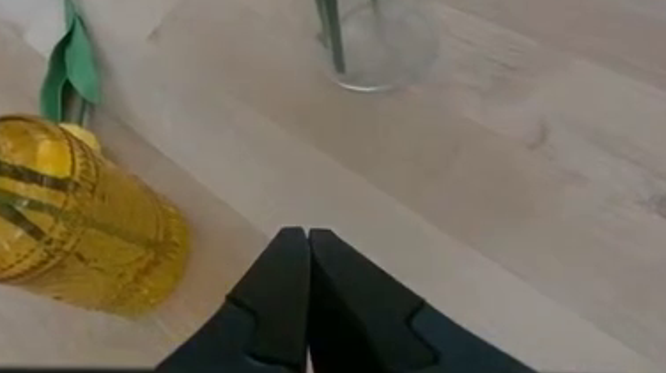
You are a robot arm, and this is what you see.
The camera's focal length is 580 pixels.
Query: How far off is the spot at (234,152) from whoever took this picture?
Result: It's roughly 11.1 inches from the lens.
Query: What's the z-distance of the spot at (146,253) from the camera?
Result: About 9.4 inches.
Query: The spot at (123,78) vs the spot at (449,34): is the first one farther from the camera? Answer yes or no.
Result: Yes
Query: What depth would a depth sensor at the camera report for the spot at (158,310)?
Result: I'd say 10.4 inches.
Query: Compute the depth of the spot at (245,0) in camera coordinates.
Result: 12.6 inches from the camera.
